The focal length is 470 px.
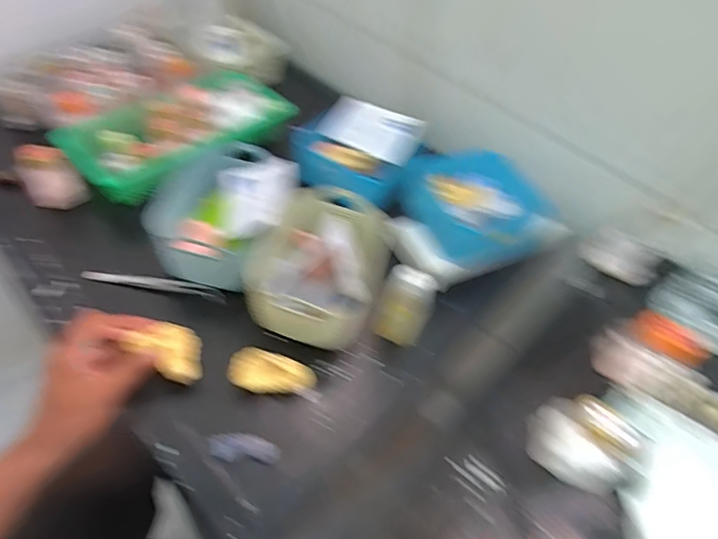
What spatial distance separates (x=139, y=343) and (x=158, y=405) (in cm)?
8.0

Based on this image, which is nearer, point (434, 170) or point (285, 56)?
point (434, 170)

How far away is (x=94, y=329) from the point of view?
40.6cm

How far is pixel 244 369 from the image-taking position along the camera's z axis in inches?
17.77

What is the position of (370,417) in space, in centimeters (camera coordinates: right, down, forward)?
(1.0, 15.3, 48.9)

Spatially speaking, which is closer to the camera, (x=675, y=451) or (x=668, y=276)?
(x=675, y=451)

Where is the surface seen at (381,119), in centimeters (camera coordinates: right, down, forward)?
(3.1, -21.7, 68.5)

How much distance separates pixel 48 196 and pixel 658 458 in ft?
2.265

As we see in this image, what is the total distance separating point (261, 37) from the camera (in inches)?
31.36

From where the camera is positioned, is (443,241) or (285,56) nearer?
(443,241)

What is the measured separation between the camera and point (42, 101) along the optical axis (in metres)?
0.611

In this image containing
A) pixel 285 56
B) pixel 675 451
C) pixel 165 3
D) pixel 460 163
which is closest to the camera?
pixel 675 451

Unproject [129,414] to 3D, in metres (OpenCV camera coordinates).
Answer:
(-0.229, 0.145, 0.448)

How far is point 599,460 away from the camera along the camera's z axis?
377 mm

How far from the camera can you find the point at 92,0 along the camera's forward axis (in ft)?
2.322

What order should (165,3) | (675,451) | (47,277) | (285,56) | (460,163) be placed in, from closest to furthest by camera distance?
(675,451) < (47,277) < (460,163) < (285,56) < (165,3)

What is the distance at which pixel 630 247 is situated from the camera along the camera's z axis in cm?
57.2

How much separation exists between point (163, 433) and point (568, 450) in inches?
14.09

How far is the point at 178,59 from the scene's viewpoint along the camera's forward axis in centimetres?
71.1

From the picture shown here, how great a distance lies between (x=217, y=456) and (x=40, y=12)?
70.0cm

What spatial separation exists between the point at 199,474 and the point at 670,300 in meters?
0.535

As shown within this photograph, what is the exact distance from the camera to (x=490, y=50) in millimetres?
1328

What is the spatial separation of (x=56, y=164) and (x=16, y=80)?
203 millimetres
